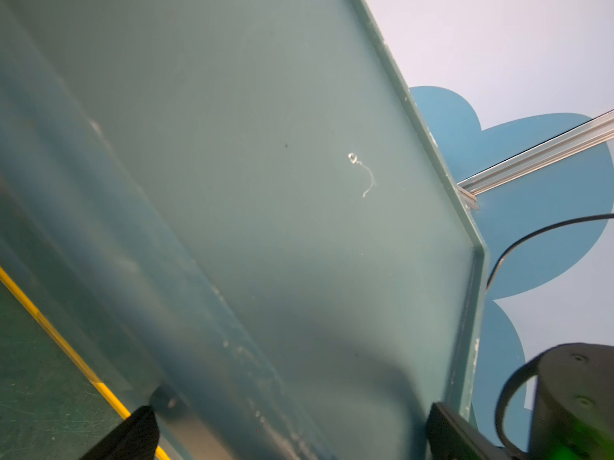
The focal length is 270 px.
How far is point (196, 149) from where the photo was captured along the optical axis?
2.50 inches

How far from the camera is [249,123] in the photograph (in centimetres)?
7.7

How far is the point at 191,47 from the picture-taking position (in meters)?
0.07

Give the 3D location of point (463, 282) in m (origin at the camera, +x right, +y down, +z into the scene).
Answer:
(0.089, 0.029, 0.162)

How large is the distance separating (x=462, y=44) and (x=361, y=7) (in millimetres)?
441

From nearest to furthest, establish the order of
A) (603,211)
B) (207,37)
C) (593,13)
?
1. (207,37)
2. (593,13)
3. (603,211)

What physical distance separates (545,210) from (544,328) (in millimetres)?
236

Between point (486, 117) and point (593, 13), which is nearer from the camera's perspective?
point (593, 13)

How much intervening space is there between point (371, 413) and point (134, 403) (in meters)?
0.08

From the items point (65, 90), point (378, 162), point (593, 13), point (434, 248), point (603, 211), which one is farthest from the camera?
point (603, 211)

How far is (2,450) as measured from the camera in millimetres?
162

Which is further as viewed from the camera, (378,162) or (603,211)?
(603,211)

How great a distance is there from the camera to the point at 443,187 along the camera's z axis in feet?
0.57

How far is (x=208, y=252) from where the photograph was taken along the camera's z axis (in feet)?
0.20

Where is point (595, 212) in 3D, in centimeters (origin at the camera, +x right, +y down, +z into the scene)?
(55.2, -3.0, 55.2)

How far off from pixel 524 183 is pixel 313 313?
28.35 inches

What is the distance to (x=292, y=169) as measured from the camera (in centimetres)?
8.5

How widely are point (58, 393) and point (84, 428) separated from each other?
0.102ft

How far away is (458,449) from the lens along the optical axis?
7.6 centimetres

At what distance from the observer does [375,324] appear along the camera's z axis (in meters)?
0.10

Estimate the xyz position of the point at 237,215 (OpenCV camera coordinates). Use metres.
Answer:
(-0.018, -0.003, 0.068)

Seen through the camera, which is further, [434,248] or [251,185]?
[434,248]

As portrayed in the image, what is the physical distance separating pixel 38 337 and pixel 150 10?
0.757 ft
